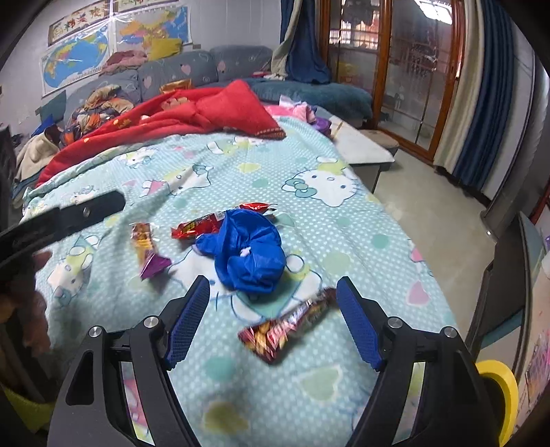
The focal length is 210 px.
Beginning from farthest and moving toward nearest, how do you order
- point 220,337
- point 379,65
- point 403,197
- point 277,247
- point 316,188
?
point 379,65 > point 403,197 > point 316,188 > point 277,247 > point 220,337

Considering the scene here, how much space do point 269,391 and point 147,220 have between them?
0.724 ft

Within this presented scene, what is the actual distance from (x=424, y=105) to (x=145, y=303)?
2411mm

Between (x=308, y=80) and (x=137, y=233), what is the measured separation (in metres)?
2.222

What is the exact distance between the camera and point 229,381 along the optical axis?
11.4 centimetres

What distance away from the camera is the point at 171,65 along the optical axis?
1.655 metres

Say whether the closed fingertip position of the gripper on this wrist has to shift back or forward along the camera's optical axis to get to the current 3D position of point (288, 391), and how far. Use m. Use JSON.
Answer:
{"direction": "back", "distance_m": 0.020}

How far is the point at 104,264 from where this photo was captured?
0.154 m

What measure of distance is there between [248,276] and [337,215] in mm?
130

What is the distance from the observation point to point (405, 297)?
0.156 metres

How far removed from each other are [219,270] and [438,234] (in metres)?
1.281

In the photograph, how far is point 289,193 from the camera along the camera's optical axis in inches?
10.26

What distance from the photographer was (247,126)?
38.1cm

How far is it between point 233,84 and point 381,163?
1.820 ft

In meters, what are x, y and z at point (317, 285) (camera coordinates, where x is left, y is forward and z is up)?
(-0.037, 0.170, -0.049)

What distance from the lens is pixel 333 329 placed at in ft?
0.464

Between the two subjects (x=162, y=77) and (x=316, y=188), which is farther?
(x=162, y=77)

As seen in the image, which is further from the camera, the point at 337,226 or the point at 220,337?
the point at 337,226

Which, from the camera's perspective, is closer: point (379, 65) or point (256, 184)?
point (256, 184)

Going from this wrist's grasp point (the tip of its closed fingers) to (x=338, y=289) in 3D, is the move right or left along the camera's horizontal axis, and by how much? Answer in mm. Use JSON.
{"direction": "right", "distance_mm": 36}

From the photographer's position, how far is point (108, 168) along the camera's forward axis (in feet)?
1.116

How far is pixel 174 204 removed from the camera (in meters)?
0.242

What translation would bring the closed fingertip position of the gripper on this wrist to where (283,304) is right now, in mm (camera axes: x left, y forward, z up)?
(-7, 31, -25)

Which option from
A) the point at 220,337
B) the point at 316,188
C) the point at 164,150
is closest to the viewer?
the point at 220,337

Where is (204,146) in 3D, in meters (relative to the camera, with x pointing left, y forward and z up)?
(0.129, 0.361, 0.149)

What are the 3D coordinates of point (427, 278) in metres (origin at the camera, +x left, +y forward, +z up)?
(-0.168, 0.180, -0.057)

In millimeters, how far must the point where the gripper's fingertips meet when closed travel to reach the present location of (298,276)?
53
